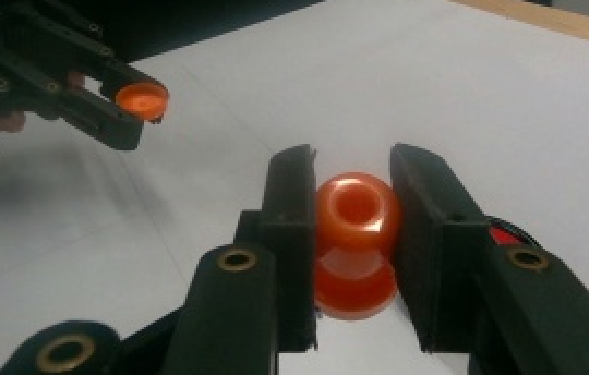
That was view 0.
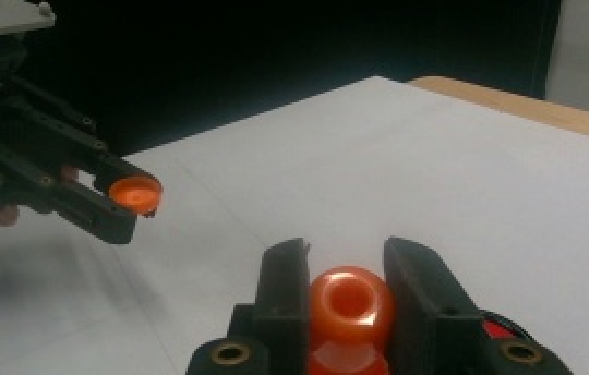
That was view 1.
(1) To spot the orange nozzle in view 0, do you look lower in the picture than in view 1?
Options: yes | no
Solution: no
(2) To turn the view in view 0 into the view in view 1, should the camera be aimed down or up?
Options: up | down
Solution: up
